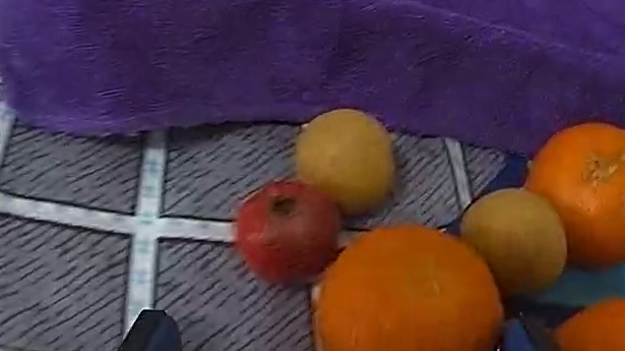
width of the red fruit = 2.2 cm
